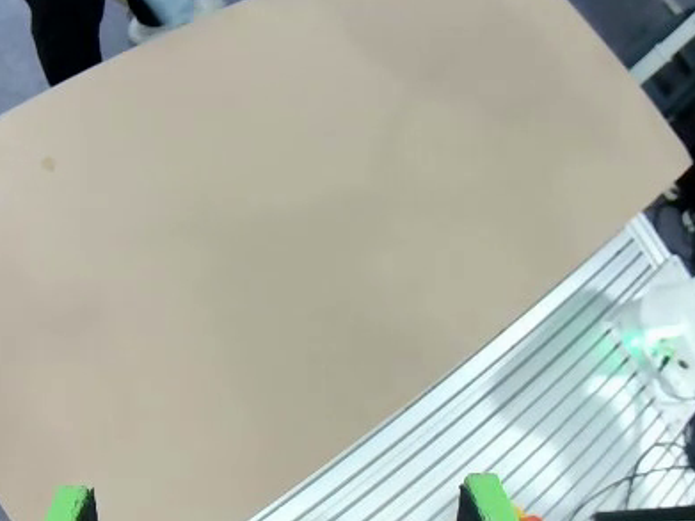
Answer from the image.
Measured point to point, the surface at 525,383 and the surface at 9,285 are 75.5 cm apart.
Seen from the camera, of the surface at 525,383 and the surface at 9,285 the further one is the surface at 525,383.
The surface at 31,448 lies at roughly 63.4 cm from the camera.
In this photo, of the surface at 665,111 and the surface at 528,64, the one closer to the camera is the surface at 528,64.
